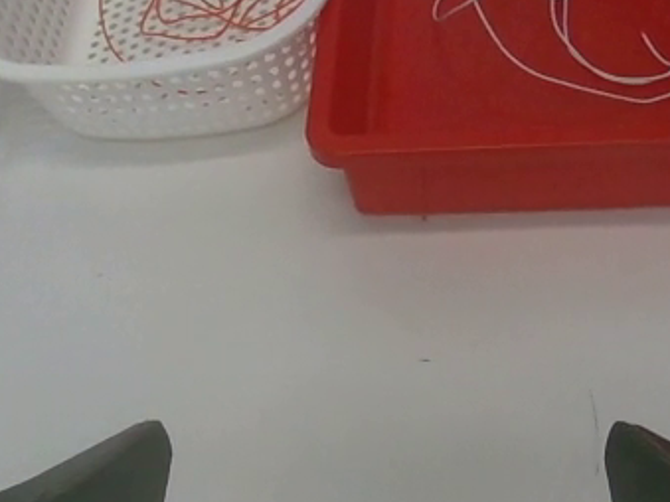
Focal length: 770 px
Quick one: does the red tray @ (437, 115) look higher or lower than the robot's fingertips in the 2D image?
Higher.
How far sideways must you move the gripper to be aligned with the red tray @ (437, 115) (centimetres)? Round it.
Right by 3cm.
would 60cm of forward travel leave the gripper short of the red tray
No.
